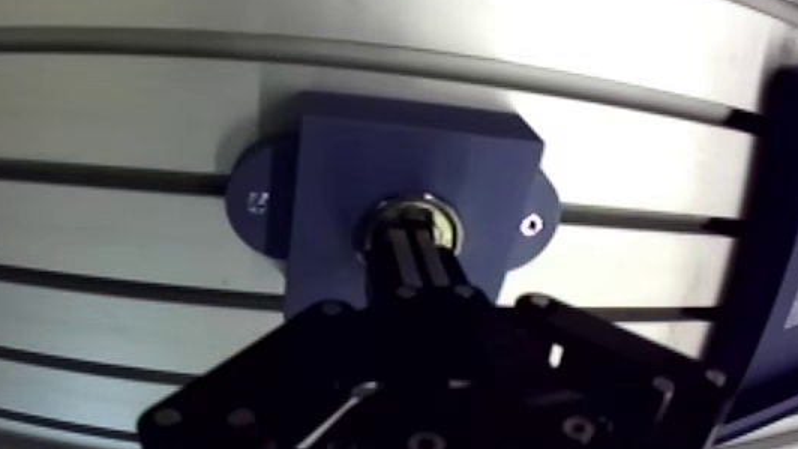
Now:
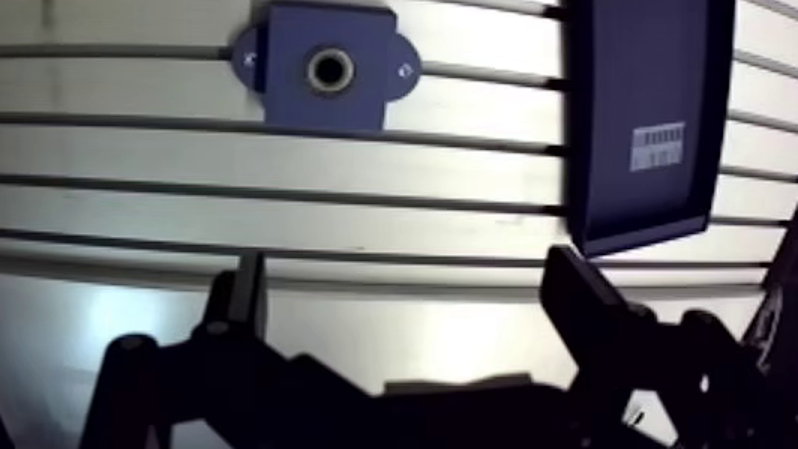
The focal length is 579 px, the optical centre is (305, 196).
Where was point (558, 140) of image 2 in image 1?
[711, 301]
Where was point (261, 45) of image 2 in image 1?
[282, 178]
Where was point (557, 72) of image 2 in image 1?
[732, 211]
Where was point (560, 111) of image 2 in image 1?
[723, 263]
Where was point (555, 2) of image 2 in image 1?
[752, 105]
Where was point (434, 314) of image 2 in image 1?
out of view
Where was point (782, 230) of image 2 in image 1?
out of view
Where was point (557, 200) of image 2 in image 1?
hidden
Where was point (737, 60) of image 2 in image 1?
out of view
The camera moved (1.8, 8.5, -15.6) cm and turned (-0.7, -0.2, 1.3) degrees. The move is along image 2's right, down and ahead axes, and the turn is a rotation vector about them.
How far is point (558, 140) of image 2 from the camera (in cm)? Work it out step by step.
In image 1: (711, 301)
Lens distortion: too large to triangulate
Depth by eye ≈ 38.8 cm
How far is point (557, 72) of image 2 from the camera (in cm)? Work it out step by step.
In image 1: (732, 211)
Lens distortion: too large to triangulate
Depth by eye ≈ 36.3 cm
